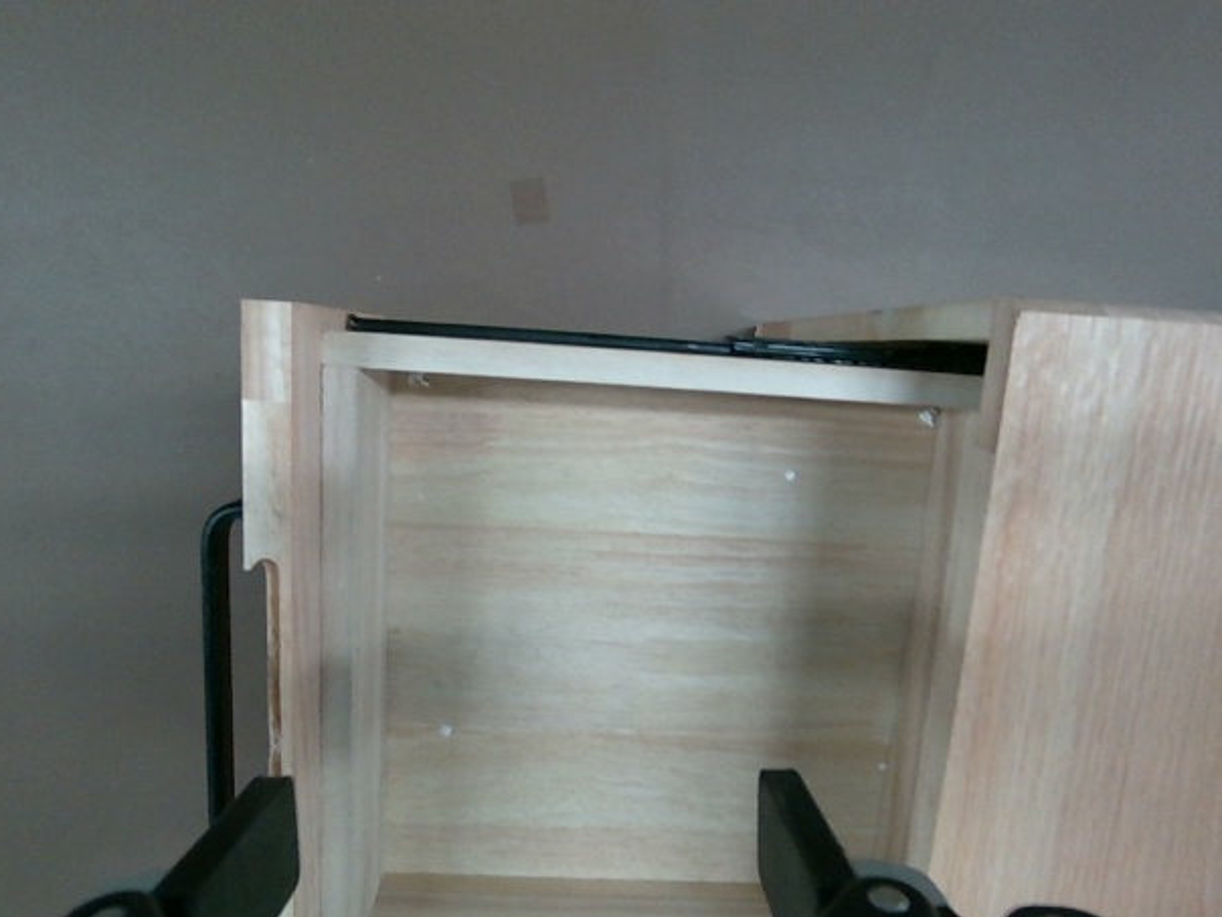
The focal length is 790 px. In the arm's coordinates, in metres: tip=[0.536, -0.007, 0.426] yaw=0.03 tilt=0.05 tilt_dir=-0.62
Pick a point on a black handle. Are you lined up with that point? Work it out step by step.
Black handle: at (221, 648)
Spot straight below the gripper: (533, 518)
Error right in the image: about -0.131 m
Error up in the image: about -0.042 m
Image right, in the arm's axes = (cos(yaw), sin(yaw)) = (cos(0.03), sin(0.03)) = (1.000, 0.030)
Image up, in the arm's axes = (-sin(yaw), cos(yaw)) = (-0.030, 1.000)
Move = error right * image right + error up * image up = -0.131 * (1.000, 0.030) + (-0.042) * (-0.030, 1.000) = (-0.130, -0.046) m
Goal = tip + move = (0.536, -0.007) + (-0.130, -0.046) = (0.406, -0.053) m
Distance to move = sqrt((-0.130)^2 + (-0.046)^2) = 0.138 m
Lined up (within 0.02 m)? 0.138 >= 0.02, so no
